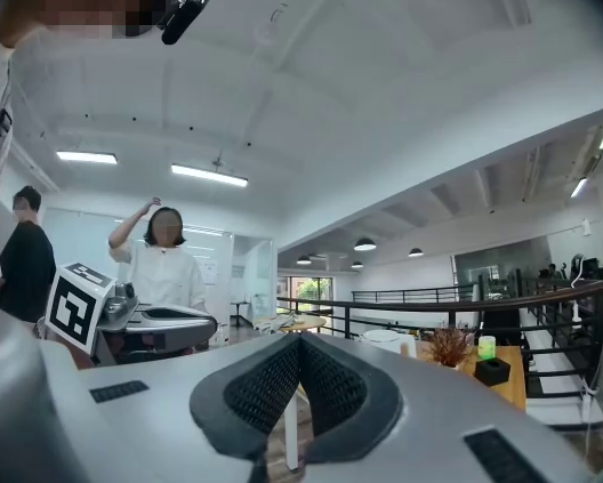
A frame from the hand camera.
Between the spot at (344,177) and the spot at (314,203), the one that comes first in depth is the spot at (344,177).
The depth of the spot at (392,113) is 182 cm.
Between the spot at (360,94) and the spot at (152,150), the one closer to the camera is the spot at (360,94).
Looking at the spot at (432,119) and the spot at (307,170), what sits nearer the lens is the spot at (432,119).
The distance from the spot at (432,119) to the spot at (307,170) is 247 cm.
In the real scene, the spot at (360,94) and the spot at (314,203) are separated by 195 cm, point to point.
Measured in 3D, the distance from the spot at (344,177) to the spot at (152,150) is 371 cm.
